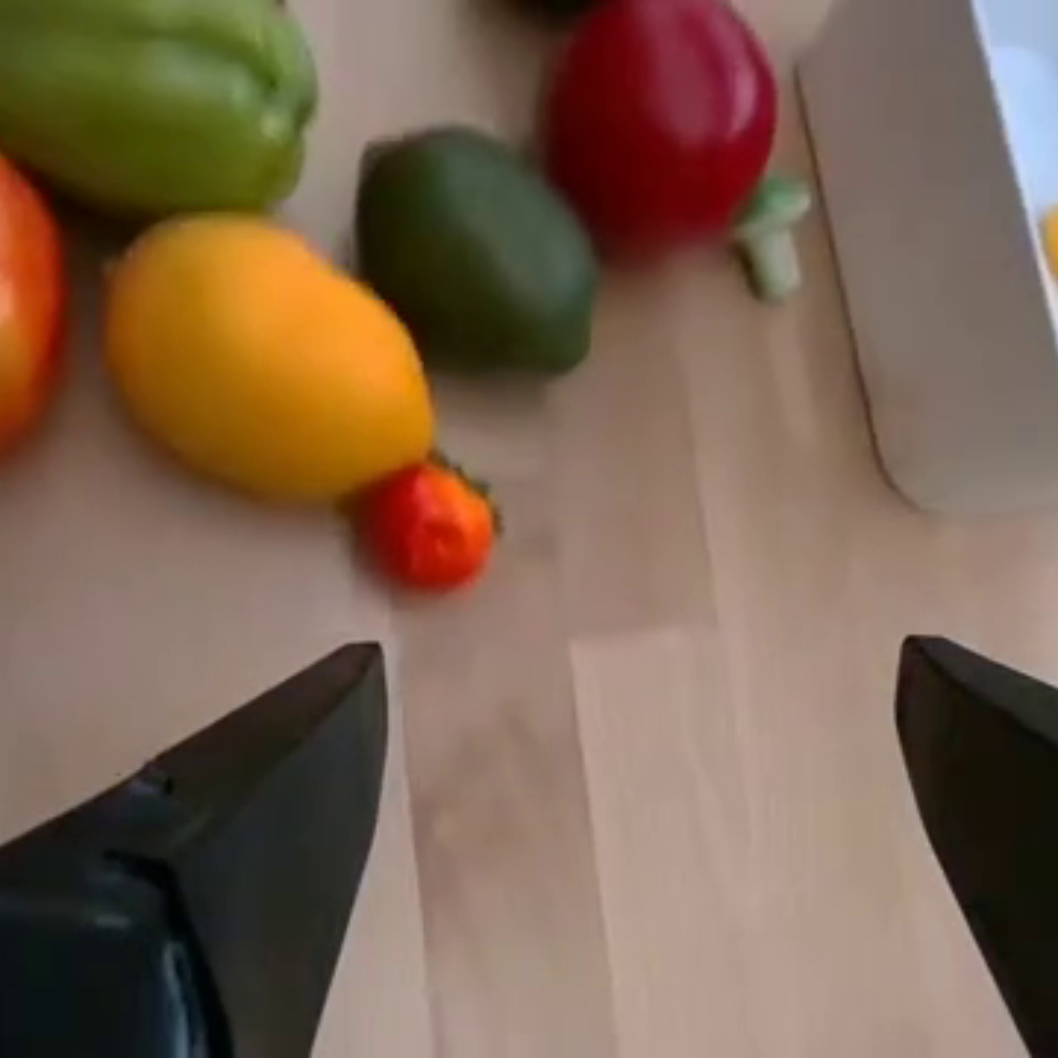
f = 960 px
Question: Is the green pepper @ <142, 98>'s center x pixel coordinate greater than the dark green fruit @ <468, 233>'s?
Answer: No

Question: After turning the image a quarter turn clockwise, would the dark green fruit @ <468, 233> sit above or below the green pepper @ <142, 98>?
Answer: Below

